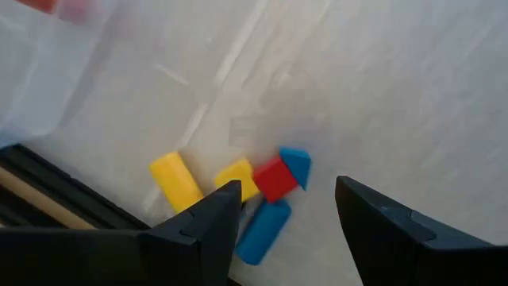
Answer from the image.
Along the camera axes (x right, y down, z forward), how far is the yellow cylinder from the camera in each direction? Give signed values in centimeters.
(-7.4, 2.6, 22.5)

